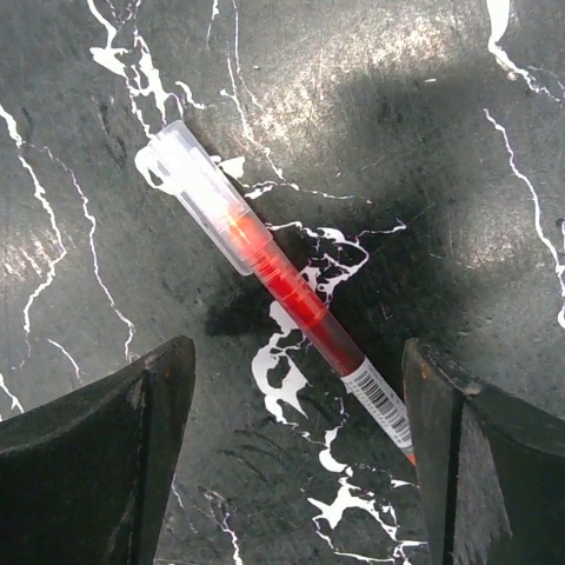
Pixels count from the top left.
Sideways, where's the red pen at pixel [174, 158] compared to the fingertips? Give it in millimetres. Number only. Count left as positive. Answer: +31
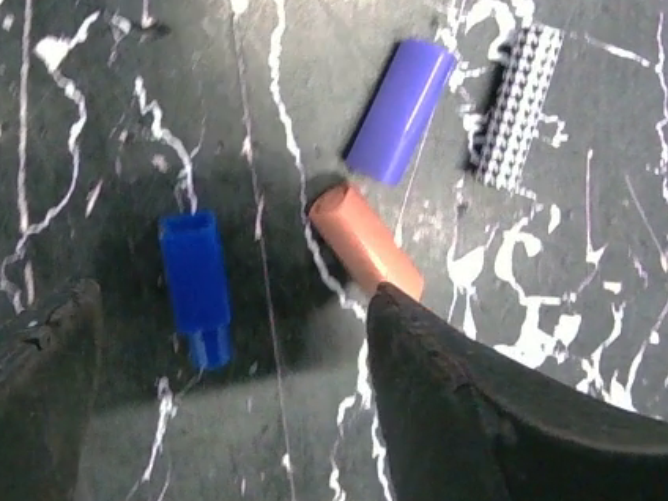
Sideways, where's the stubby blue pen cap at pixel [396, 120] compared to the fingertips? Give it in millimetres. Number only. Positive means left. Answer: -34
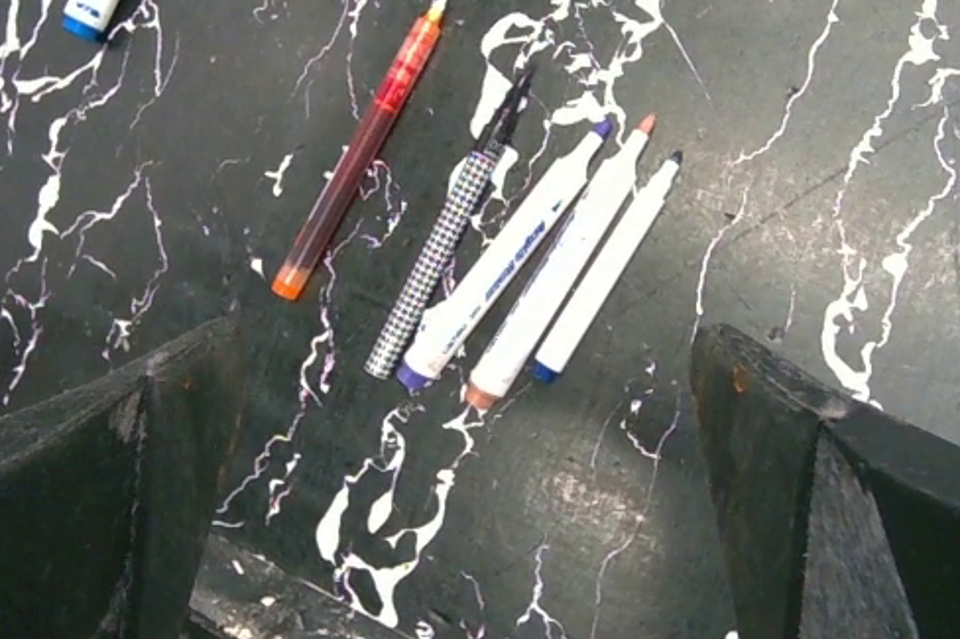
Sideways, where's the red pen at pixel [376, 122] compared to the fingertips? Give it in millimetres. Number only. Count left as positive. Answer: +37
